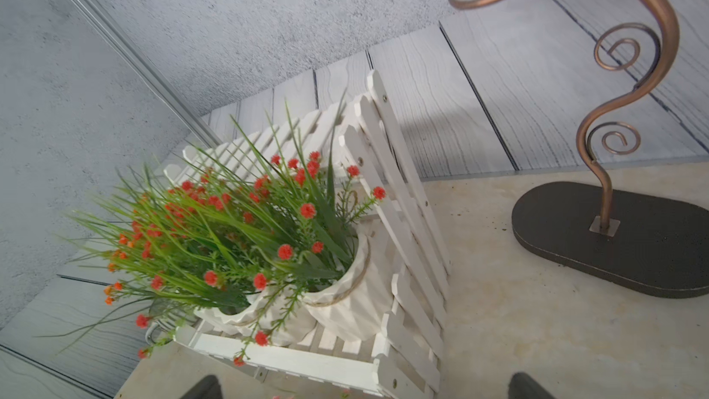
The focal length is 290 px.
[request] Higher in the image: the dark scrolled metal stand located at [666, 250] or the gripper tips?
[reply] The dark scrolled metal stand located at [666, 250] is higher in the image.
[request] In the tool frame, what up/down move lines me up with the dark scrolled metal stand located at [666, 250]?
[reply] It's 82 millimeters down.
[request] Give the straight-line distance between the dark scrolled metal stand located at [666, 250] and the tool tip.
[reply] I estimate 382 millimeters.
